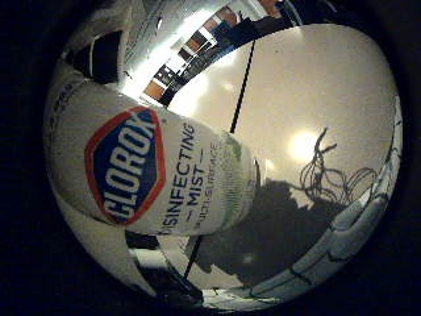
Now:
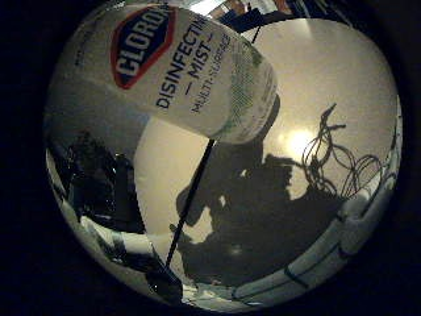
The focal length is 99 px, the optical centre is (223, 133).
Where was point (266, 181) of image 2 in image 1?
[270, 200]
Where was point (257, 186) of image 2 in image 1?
[262, 204]
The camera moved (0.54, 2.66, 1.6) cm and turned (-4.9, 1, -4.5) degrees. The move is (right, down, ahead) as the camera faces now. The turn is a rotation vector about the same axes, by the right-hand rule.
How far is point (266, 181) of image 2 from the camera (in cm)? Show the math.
In image 1: (270, 200)
Lens distortion: too large to triangulate
Depth by eye ≈ 8.4 cm
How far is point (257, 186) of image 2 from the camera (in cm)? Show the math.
In image 1: (262, 204)
Lens distortion: too large to triangulate
Depth by eye ≈ 8.6 cm
